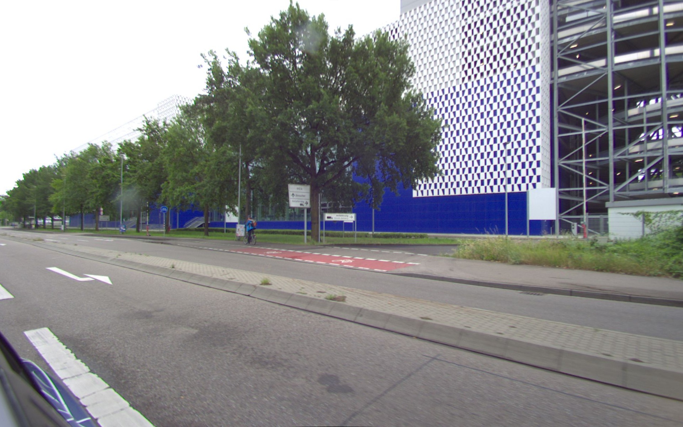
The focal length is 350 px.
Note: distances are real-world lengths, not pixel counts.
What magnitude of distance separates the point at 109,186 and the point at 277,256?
143ft

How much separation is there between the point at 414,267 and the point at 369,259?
303 cm

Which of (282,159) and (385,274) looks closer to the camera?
(385,274)

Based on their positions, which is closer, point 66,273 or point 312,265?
point 66,273

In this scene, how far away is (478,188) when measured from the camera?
4083 cm

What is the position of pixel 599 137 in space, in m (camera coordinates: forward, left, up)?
(42.64, -31.61, 8.78)

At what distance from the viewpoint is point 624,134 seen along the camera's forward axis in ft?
140

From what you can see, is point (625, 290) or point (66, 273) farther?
point (66, 273)

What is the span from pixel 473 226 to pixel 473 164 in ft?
22.9

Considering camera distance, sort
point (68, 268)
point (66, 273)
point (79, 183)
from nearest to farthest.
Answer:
point (66, 273), point (68, 268), point (79, 183)

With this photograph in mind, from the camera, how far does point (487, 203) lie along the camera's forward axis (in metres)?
40.1

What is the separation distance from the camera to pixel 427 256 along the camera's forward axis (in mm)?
16257

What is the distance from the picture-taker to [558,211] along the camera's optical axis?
28623 mm

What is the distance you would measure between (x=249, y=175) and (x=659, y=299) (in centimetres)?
2977

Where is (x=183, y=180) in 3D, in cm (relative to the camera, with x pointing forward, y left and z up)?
(3710, 1592, 325)

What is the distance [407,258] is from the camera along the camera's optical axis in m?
15.6

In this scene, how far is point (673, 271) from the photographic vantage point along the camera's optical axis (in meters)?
9.37

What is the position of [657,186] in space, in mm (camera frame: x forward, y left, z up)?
(37183, -33671, 2666)

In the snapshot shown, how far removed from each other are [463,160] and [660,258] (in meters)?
33.5

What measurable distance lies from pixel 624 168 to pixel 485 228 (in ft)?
63.2

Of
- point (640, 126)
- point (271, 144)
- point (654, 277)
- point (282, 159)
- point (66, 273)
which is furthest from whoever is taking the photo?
point (640, 126)

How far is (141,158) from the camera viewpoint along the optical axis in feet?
154

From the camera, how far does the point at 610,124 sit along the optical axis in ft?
121
